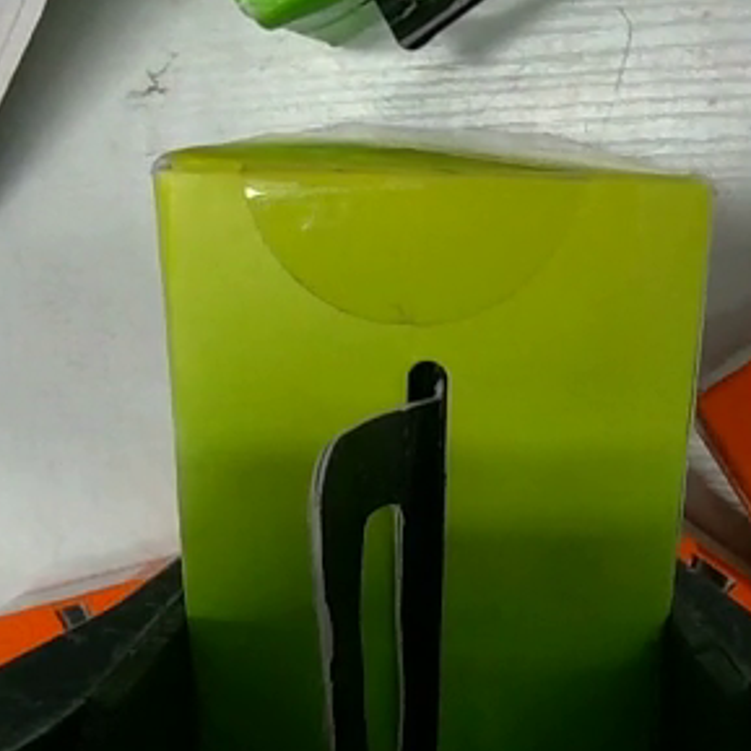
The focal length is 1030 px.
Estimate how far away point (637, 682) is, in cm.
10.7
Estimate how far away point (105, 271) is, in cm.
32.3
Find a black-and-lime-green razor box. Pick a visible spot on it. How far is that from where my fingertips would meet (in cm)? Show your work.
Where the fingertips would meet: pixel (411, 538), depth ≈ 14.9 cm
Black-and-lime-green razor box: pixel (424, 570), depth ≈ 10.4 cm
Ahead = object depth - fingertip depth = 10.4 - 14.9 = -4.5 cm
Right of the fingertips ≈ 0.2 cm
Down from the fingertips ≈ -0.2 cm
Straight-line distance = √(ahead² + right² + down²) = √((-4.5)² + 0.2² + (-0.2)²) = 4.5 cm
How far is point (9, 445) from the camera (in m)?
0.349
